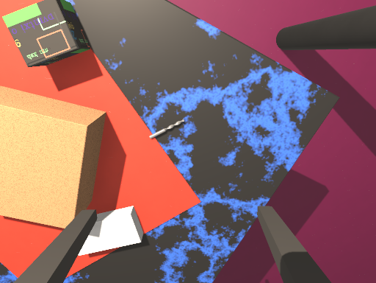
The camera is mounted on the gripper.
Prompt: Judging by depth only, is the box @ x=46, y=32 nearer to the viewer than the spot at x=255, y=71? Return JSON.
Response: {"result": true}

Prompt: Depth to the spot at x=214, y=76, please. Use centimetres. A rough figure will do. Return JSON.
Response: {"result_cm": 41}

Prompt: Camera-to-spot at x=0, y=96 range? Use centimetres. A rough figure will do. Return JSON.
Response: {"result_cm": 36}

Prompt: How far is the spot at x=189, y=46 to the box @ x=46, y=32? Use centimetres. A rough figure will do. Return JSON.
Response: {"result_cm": 20}

